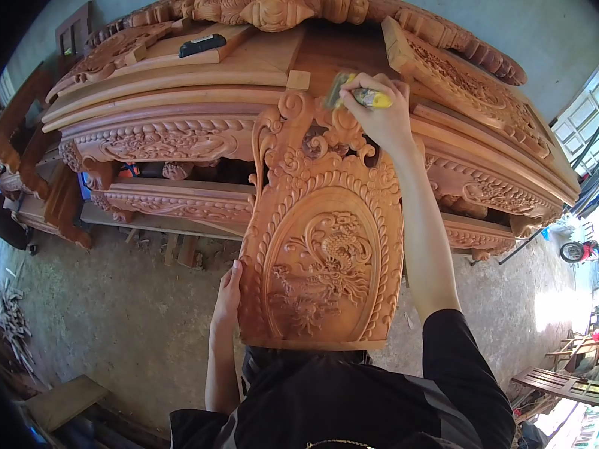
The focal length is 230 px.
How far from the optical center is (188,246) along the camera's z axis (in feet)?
4.781

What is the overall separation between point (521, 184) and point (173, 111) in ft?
3.711

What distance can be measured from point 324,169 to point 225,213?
2.017 feet

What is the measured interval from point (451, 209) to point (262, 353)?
1081 millimetres

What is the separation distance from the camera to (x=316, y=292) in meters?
0.501

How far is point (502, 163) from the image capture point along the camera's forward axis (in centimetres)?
47.9

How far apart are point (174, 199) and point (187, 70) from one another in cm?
60.6

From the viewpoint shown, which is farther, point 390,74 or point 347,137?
point 390,74

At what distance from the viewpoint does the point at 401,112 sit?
0.277 m

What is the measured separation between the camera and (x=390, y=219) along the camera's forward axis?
18.35 inches

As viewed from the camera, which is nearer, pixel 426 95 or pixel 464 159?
pixel 426 95

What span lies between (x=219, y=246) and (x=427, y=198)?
1.599m

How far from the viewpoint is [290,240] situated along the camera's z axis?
0.481 metres

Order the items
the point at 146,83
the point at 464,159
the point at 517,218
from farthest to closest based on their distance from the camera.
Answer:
the point at 517,218, the point at 464,159, the point at 146,83

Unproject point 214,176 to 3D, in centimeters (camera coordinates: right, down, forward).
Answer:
(-38.1, -21.5, 96.0)

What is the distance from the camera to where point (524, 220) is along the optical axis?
737mm

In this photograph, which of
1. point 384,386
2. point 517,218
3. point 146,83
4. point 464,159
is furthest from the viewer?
point 517,218

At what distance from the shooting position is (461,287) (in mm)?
1705

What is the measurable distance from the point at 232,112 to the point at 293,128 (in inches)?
6.97

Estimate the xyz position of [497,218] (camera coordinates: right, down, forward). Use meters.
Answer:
(1.295, -0.048, 1.092)

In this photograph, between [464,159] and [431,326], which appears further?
[464,159]

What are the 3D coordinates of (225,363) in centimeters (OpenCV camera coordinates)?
(-16.8, 29.9, 41.5)

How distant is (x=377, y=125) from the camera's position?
0.292 m
